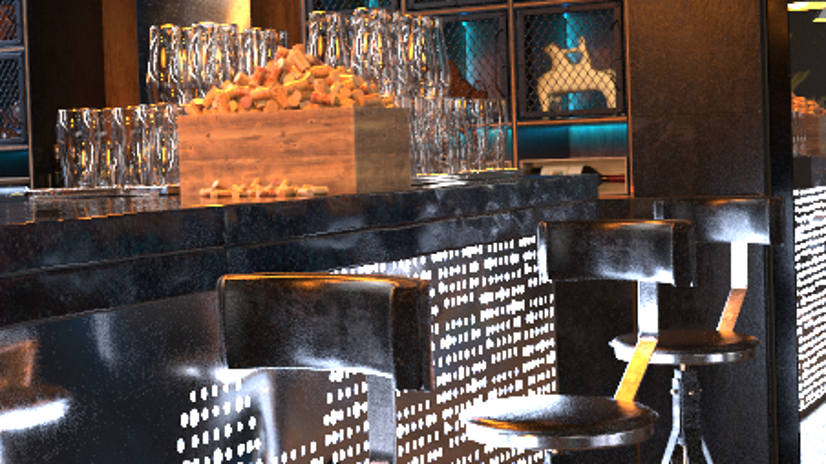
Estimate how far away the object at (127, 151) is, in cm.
392.8
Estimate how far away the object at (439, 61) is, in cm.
418.3
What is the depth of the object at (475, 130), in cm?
434.6
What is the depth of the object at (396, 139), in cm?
381.6
